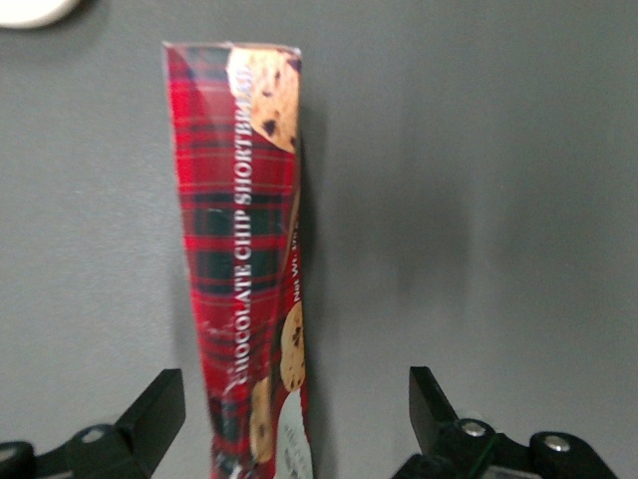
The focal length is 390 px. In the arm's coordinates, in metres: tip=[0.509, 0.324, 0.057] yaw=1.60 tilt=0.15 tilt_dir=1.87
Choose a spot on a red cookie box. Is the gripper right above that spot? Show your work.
Red cookie box: pixel (248, 258)
Going straight down, the gripper lands at: (293, 368)
Error right in the picture ≈ -0.016 m
Error up in the picture ≈ 0.051 m
Picture right, in the arm's axes = (cos(yaw), sin(yaw)) = (cos(1.60), sin(1.60)) = (-0.029, 1.000)
Picture up, in the arm's axes = (-sin(yaw), cos(yaw)) = (-1.000, -0.029)
Move = error right × picture right + error up × picture up = -0.016 × (-0.029, 1.000) + 0.051 × (-1.000, -0.029) = (-0.051, -0.017) m
New position = tip + move = (0.509, 0.324) + (-0.051, -0.017) = (0.458, 0.307) m
Length of the move = √((-0.051)² + (-0.017)²) = 0.054 m
Lined up (within 0.02 m)? 0.054 ≥ 0.02, so no
